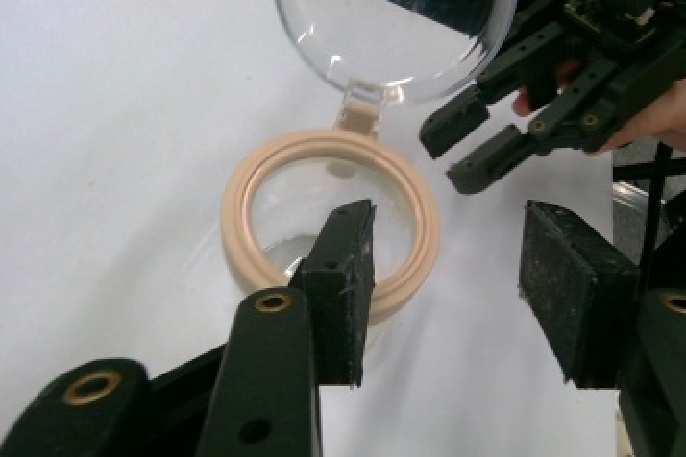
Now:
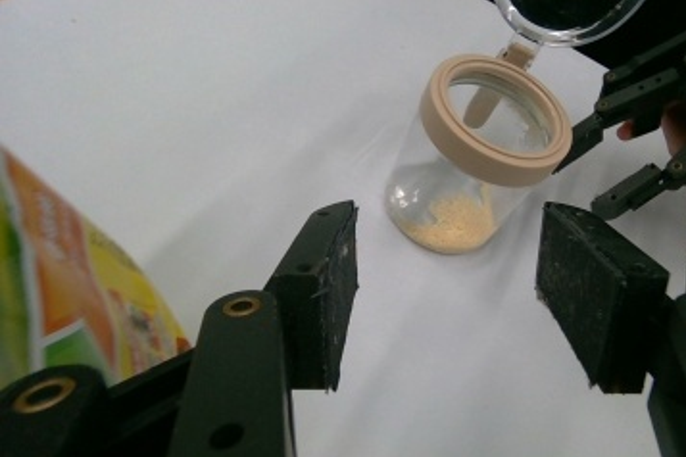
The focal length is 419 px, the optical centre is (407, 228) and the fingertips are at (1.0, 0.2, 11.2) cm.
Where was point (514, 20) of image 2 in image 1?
[338, 76]
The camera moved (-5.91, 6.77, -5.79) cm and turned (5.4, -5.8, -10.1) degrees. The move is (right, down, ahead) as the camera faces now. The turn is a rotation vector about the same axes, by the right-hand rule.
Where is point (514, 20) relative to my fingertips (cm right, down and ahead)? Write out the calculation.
Same point in image 1: (338, 76)
Lens distortion: small
With the camera's turn undone = (338, 76) rotated by (-5.4, 5.8, 10.1) degrees = (405, 115)
Shift in x = 405 - 514 = -109 px
Pixels from centre = 405 - 407 = -2 px
Depth = (focal length * move right - pixels from centre * move ahead) / shift = (419 * (-5.91) - (-2) * (-5.79)) / (-109) = (-2476.29 - 11.58) / (-109) = -2487.87 / (-109) = 22.8 cm
Right of the camera: about 5.8 cm
Down from the camera: about -11.5 cm
From the fingertips = (right, down, depth) - fingertips = (5.8, -11.5, 22.8) - (1.0, 0.2, 11.2) = (4.8, -11.7, 11.6) cm
Would closing now pinch that exact spot? no
